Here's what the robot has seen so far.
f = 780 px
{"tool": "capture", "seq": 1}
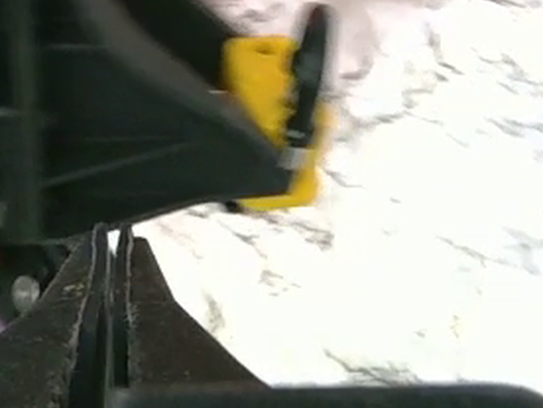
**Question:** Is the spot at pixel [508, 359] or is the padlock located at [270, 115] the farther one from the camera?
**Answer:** The spot at pixel [508, 359].

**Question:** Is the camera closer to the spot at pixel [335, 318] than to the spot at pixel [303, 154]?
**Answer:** No.

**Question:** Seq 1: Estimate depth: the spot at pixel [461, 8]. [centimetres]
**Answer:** 43 centimetres.

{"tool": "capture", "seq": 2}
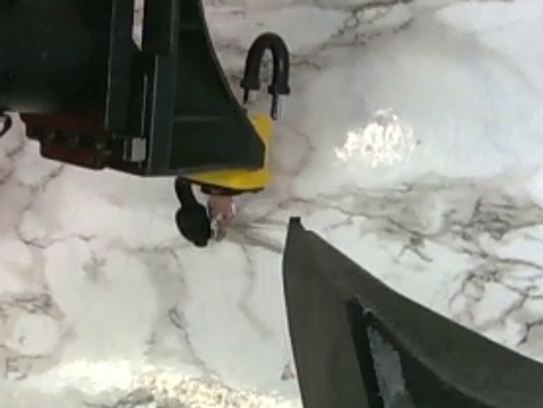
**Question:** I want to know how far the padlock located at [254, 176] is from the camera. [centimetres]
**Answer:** 38 centimetres.

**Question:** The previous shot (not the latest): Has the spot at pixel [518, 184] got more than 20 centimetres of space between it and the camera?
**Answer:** Yes.

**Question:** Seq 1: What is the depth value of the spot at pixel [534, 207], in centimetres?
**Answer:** 41 centimetres.

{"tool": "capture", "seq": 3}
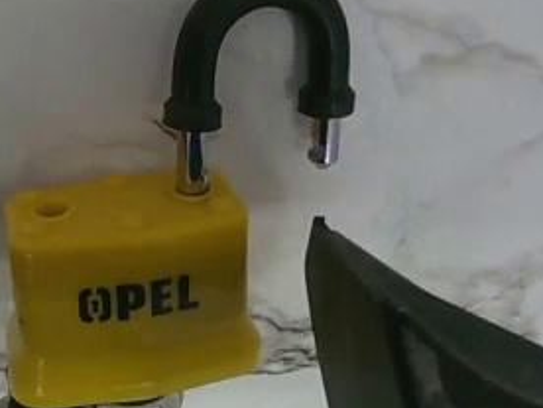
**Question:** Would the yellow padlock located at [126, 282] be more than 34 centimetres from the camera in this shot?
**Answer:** No.

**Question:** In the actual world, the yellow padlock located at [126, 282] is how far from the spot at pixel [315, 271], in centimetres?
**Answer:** 4 centimetres.

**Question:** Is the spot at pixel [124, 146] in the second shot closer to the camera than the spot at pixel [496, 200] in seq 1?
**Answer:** Yes.

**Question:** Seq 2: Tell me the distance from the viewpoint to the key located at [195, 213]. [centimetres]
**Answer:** 39 centimetres.

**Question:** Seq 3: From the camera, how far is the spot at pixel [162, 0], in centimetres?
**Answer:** 14 centimetres.

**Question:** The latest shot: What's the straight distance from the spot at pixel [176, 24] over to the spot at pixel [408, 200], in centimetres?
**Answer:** 7 centimetres.

